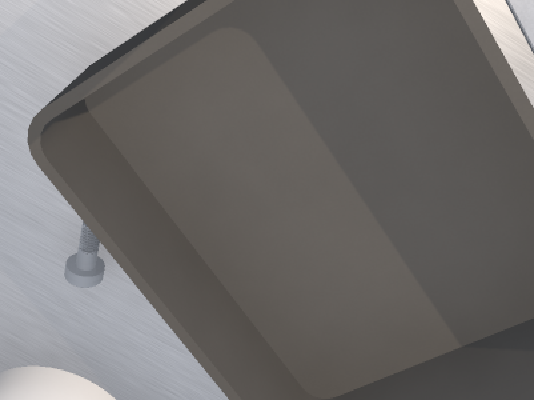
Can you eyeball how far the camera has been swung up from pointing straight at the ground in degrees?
About 30 degrees
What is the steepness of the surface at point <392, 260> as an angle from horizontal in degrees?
About 0 degrees
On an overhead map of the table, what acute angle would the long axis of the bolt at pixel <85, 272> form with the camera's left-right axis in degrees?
About 76 degrees
